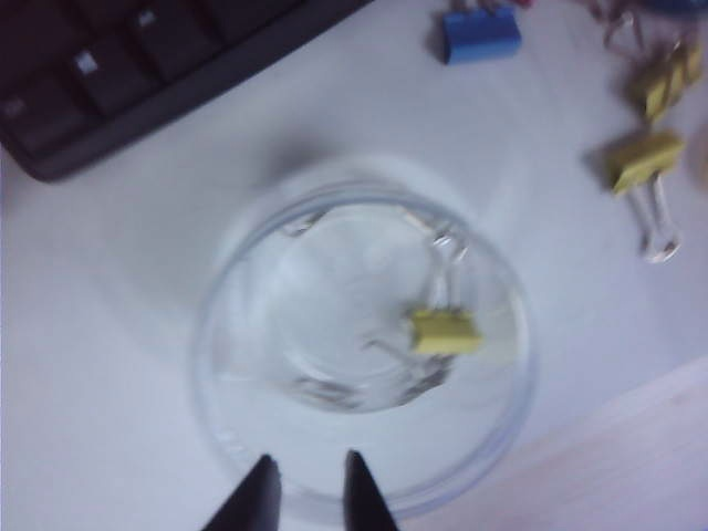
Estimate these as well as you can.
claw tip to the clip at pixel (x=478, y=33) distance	15.2 centimeters
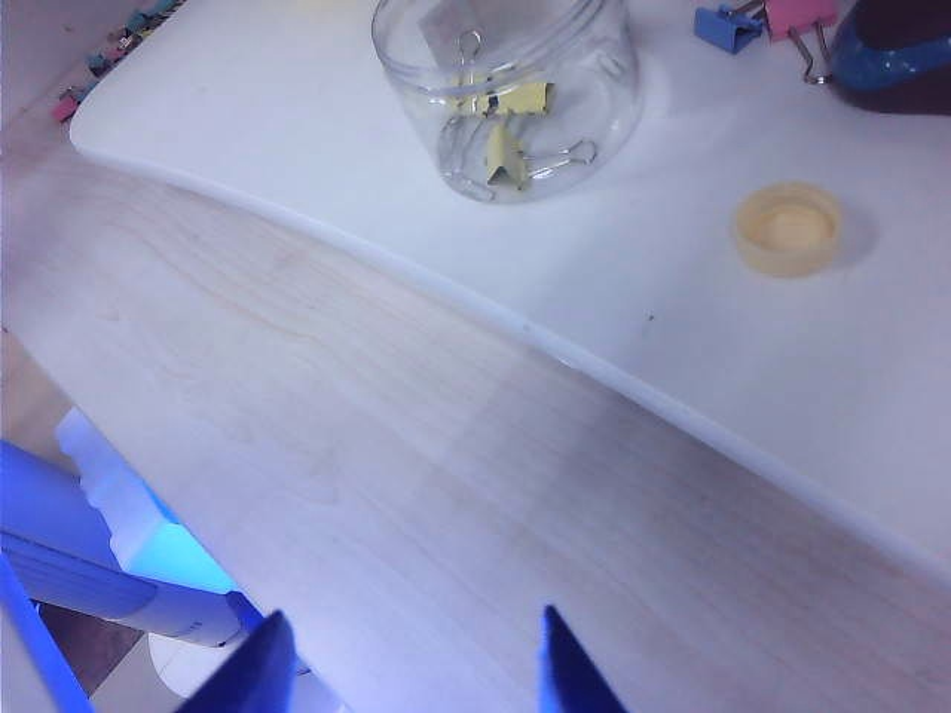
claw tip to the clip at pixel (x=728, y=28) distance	28.2 centimeters
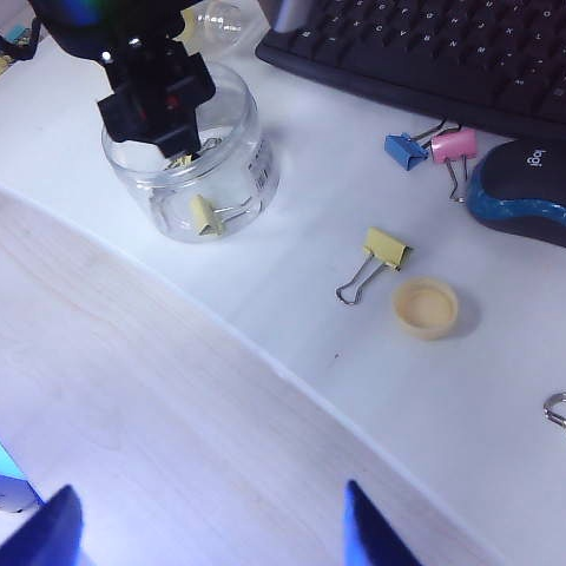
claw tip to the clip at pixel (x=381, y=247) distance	23.5 centimeters
